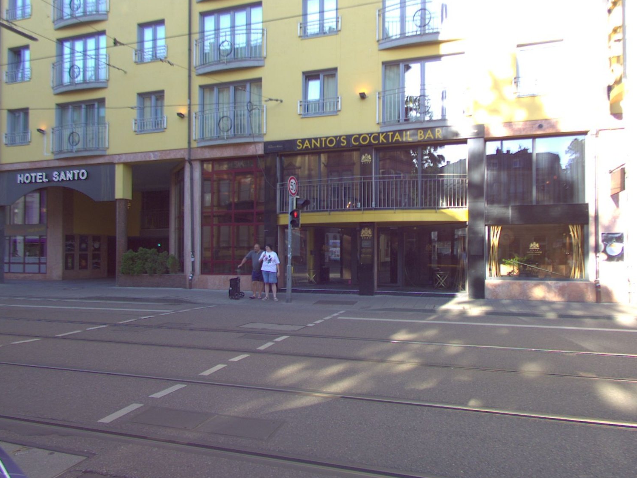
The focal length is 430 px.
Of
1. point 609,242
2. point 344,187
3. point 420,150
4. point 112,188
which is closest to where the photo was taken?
point 609,242

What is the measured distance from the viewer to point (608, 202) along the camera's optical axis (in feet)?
39.4

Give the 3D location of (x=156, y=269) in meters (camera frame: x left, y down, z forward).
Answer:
(6.35, 1.16, 16.98)

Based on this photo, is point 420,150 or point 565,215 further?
point 420,150

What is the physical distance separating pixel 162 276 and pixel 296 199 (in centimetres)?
717

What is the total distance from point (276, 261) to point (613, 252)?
994 cm

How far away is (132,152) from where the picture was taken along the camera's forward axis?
17.3 metres

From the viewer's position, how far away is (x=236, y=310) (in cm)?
1166

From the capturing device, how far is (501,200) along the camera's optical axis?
1319 centimetres

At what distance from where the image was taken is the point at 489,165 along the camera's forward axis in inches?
525

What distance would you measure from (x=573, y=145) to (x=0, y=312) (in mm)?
16421

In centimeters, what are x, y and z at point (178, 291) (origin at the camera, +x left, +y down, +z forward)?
(512, 187, 1580)

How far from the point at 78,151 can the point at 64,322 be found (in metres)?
10.9

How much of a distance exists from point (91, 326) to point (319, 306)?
5926mm

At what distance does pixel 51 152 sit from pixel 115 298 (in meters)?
8.35

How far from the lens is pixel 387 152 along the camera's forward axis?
47.7 feet

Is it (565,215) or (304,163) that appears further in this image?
(304,163)

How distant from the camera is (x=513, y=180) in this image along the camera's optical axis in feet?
43.2

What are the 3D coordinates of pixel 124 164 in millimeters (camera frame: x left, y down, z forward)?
(7932, -2969, 17807)

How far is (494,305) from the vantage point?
1151 centimetres

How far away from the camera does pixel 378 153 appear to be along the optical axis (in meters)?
14.5

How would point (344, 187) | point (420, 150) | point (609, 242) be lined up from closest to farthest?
point (609, 242), point (420, 150), point (344, 187)

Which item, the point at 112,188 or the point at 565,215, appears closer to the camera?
the point at 565,215
